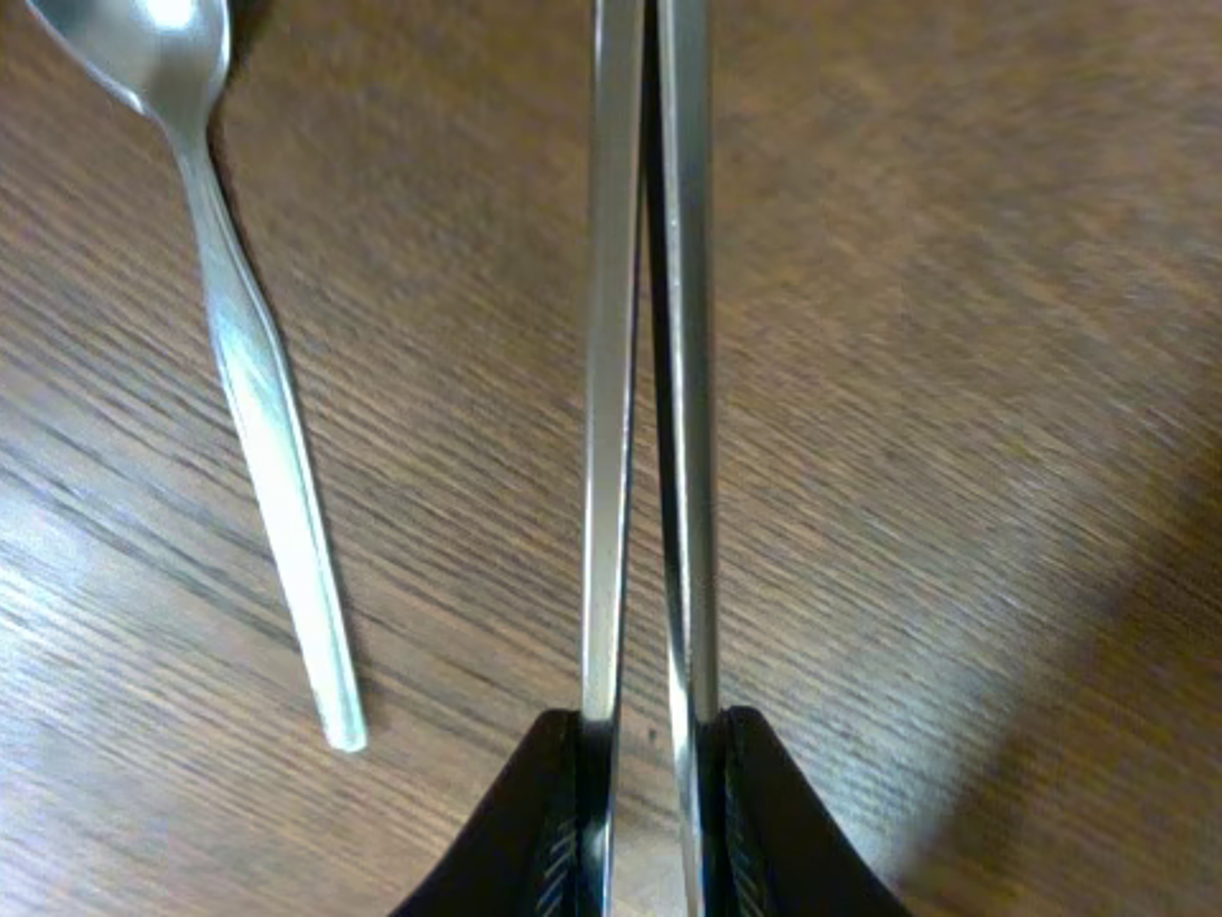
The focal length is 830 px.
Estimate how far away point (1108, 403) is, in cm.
12.3
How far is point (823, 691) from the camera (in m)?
0.136
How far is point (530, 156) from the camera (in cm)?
11.9
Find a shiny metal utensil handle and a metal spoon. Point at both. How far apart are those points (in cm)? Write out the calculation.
Shiny metal utensil handle: pixel (240, 319), depth ≈ 12.6 cm
Metal spoon: pixel (151, 47), depth ≈ 11.7 cm
Gap across the image ≈ 3.9 cm
Depth gap = 12.6 - 11.7 = 0.9 cm
Distance = sqrt(gap across the image^2 + depth gap^2) = sqrt(3.9^2 + 0.9^2) = 4.0 cm
